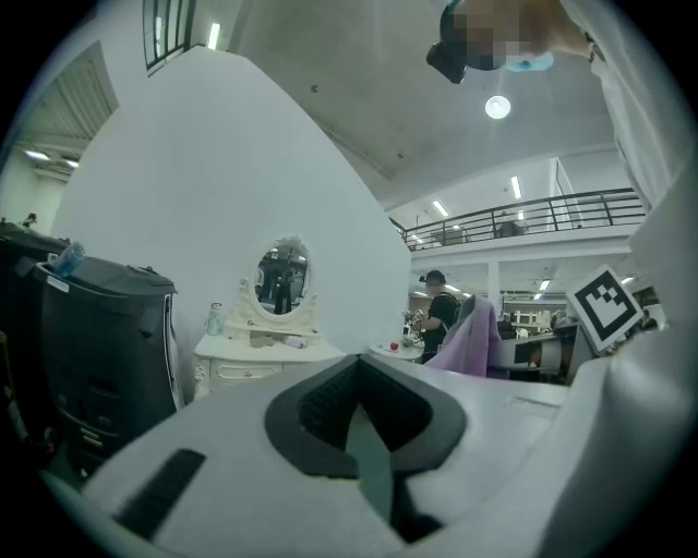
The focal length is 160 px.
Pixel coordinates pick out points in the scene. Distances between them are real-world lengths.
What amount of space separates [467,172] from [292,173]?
14.959 feet

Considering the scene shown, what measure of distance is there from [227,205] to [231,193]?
105 millimetres

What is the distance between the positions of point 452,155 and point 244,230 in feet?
17.098

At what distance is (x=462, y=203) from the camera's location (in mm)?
4143

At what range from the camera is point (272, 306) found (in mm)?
1225

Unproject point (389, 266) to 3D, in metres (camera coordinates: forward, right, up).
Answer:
(2.100, 0.486, 0.148)

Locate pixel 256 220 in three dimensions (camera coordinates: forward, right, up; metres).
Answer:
(1.137, -0.740, 0.444)

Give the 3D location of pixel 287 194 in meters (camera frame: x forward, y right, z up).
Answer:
(1.289, -0.564, 0.726)

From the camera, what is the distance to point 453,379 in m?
0.067

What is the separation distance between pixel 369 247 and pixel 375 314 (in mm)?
780

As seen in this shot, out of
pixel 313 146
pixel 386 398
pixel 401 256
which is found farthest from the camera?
pixel 401 256

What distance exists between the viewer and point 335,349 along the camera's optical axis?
1272mm

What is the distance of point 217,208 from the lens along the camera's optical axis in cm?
95.1

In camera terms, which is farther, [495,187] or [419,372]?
[495,187]

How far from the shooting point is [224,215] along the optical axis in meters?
0.983

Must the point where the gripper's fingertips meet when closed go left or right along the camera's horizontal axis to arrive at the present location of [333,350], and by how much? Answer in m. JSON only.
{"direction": "left", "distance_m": 0.159}

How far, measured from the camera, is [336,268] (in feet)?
5.174

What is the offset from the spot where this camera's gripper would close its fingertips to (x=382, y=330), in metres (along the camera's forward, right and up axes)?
(1.851, 0.360, -0.601)

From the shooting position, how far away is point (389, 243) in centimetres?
212.1

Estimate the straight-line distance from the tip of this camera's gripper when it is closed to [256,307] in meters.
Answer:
1.258

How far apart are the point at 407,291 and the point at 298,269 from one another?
1.614m

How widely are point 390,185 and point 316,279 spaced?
490.1 centimetres

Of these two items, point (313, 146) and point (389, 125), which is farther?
point (389, 125)

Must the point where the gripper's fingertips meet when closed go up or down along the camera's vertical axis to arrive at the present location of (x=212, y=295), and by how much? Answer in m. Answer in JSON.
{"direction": "down", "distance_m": 0.071}

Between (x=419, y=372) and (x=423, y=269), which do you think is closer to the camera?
(x=419, y=372)

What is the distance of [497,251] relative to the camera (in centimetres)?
271.7

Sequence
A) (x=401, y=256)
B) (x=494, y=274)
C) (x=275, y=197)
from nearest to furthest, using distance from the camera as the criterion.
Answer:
(x=275, y=197), (x=401, y=256), (x=494, y=274)
